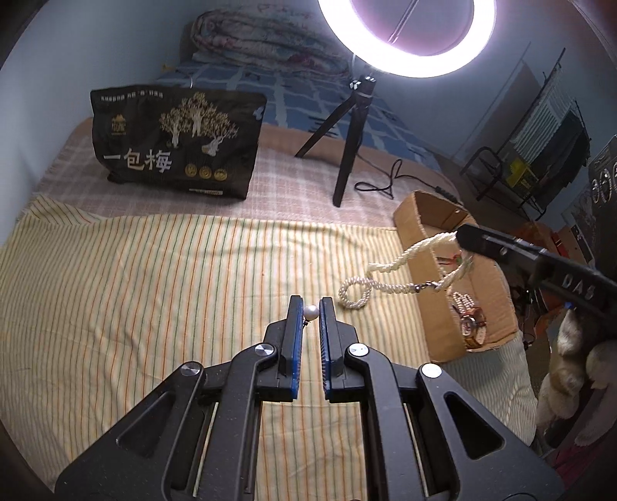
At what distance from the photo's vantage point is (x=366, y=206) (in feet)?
1.29

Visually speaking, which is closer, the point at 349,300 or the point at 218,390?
the point at 218,390

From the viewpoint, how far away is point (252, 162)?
265 millimetres

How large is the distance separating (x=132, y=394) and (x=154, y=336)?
6.5cm

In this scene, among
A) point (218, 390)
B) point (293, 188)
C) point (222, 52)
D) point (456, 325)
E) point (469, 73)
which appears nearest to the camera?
point (218, 390)

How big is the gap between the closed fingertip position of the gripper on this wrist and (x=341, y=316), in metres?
0.14

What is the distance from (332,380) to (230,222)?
0.24 m

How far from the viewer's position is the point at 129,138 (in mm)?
213

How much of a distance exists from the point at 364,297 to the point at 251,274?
0.449 feet

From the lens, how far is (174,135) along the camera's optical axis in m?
0.23

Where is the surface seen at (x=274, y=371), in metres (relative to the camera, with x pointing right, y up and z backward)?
(-0.012, -0.044, -0.072)

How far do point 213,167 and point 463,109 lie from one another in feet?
6.88

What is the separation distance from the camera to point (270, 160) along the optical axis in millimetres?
386

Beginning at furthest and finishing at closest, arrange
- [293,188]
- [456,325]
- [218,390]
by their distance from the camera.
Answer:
[293,188] → [456,325] → [218,390]

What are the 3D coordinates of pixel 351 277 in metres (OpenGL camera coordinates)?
(0.053, -0.042, -0.290)

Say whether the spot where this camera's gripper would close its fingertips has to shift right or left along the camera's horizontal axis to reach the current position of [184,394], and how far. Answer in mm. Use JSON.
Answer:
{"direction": "left", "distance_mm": 36}

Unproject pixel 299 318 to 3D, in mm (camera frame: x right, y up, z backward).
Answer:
(-4, -33, -102)

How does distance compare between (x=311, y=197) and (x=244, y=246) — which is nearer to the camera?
(x=244, y=246)

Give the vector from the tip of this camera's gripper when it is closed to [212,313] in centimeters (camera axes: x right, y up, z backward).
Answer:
(-9.4, -3.4, -8.3)

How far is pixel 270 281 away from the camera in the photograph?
0.835ft

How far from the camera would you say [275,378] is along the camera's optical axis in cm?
6.9

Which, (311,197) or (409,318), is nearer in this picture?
(409,318)

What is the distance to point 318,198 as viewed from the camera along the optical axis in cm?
36.4

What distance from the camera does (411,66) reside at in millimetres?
234

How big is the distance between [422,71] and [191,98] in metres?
0.30

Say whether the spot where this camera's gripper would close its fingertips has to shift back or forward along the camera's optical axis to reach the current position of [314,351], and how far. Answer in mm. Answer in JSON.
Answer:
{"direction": "forward", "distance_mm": 92}

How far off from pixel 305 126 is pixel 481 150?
1773 mm
